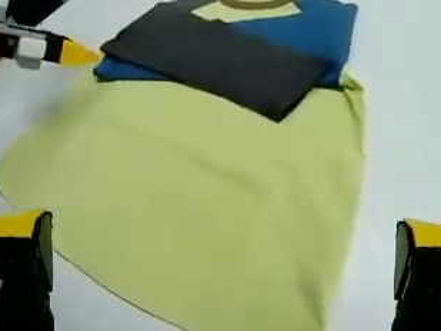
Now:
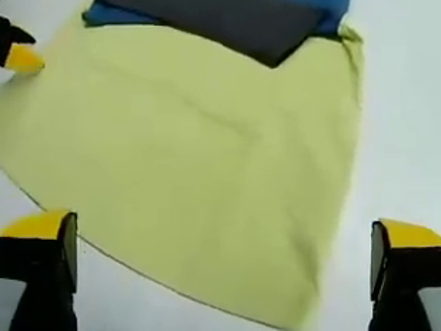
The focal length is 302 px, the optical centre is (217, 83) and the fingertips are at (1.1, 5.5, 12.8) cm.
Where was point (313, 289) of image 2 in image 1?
[319, 327]
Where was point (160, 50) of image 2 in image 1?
[170, 107]
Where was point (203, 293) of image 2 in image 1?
out of view
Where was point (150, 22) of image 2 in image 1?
[159, 78]
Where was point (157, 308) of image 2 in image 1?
out of view
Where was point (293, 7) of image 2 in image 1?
[296, 59]
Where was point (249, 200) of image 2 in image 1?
[257, 250]
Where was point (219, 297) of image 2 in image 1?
out of view
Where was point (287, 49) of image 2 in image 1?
[292, 101]
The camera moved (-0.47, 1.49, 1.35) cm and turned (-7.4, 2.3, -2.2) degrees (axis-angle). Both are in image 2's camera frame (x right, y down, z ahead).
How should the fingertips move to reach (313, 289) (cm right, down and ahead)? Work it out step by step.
Same point in image 1: (319, 327)
Lens distortion: too large to triangulate
Depth ≈ 13.6 cm
Right of the camera ≈ 5.4 cm
Down from the camera ≈ 11.7 cm
From the fingertips = (right, down, depth) - fingertips = (5.4, 11.7, 13.6) - (1.1, 5.5, 12.8) = (4.3, 6.2, 0.8) cm
Between the fingers? no
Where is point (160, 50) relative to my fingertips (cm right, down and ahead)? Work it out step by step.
Same point in image 1: (170, 107)
Lens distortion: too large to triangulate
Depth ≈ 29.1 cm
Right of the camera = (x - centre x) · depth / focal length = (160 - 217) · 29.1 / 302 = -5.5 cm
Down from the camera = (y - centre y) · depth / focal length = (50 - 83) · 29.1 / 302 = -3.2 cm
From the fingertips = (right, down, depth) - fingertips = (-5.5, -3.2, 29.1) - (1.1, 5.5, 12.8) = (-6.6, -8.7, 16.3) cm
Between the fingers? no
